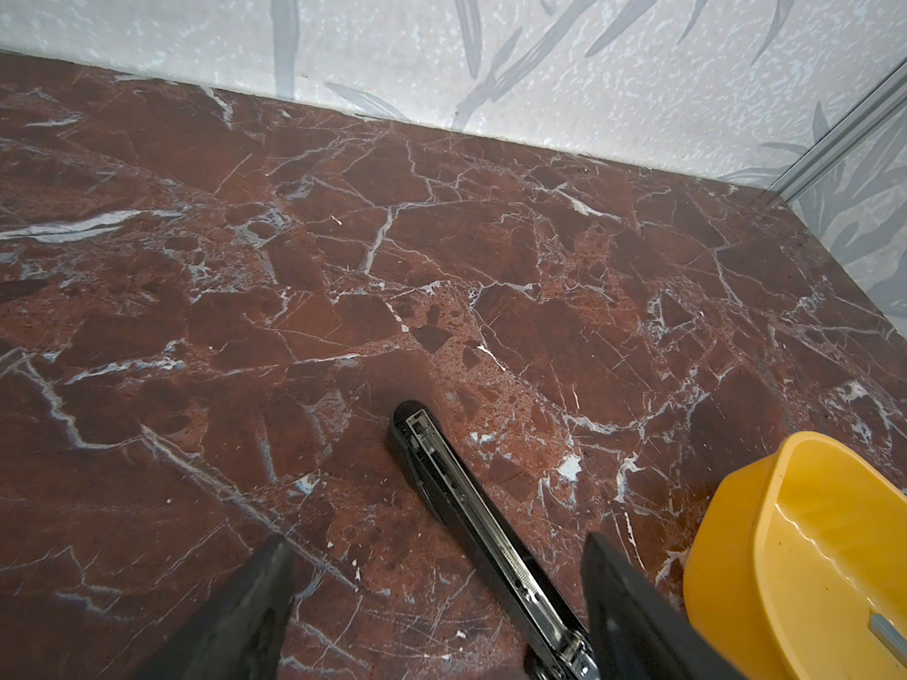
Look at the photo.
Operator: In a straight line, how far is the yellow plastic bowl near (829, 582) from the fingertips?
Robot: 13.7 in
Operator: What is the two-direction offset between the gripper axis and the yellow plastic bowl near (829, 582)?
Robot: 11.0 in right, then 7.0 in down
